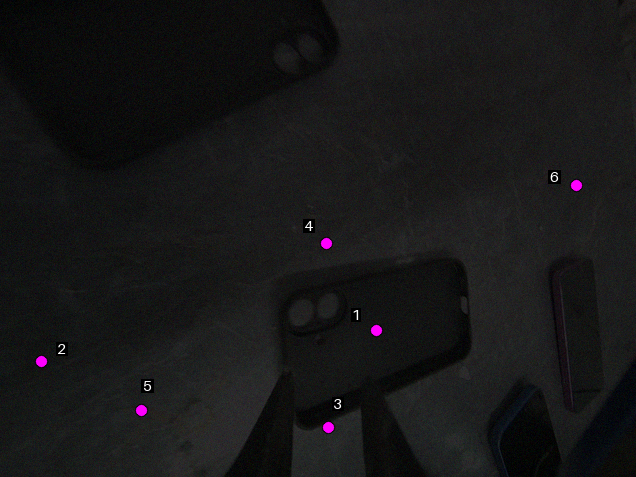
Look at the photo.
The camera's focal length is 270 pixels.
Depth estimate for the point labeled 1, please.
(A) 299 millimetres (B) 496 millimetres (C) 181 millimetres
C

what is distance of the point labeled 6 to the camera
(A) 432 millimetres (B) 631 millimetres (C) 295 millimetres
C

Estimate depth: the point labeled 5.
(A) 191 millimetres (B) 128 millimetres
B

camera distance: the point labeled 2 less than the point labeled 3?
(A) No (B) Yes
B

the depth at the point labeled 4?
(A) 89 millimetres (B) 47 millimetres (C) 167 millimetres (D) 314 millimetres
C

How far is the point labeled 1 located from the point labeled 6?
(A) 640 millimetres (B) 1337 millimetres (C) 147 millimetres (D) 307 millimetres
D

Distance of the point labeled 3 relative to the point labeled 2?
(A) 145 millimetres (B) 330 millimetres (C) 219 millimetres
A

